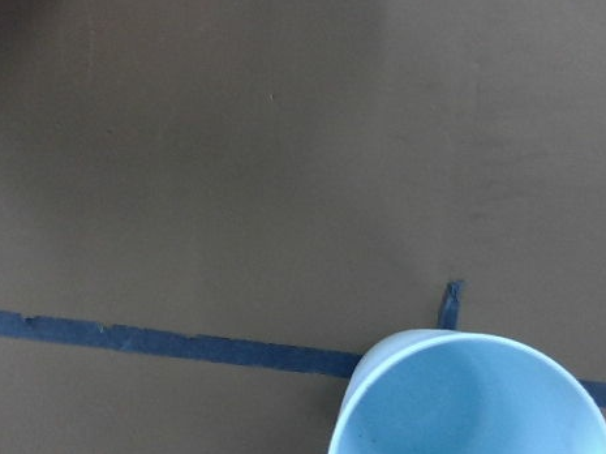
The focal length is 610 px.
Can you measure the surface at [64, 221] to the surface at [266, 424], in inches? A straight line from the surface at [64, 221] to the surface at [266, 424] would be 4.4 inches long.
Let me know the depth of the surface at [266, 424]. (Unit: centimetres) From the viewpoint of this photo, the surface at [266, 424] is 24.0 centimetres away.
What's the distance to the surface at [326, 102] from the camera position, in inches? The z-distance from the camera to the surface at [326, 102] is 9.6 inches.
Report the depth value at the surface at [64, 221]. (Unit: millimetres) The range from the camera to the surface at [64, 221] is 243 millimetres.
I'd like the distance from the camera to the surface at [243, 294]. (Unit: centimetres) The camera is separated from the surface at [243, 294] by 24.1 centimetres.
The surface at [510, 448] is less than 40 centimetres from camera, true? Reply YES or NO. YES.
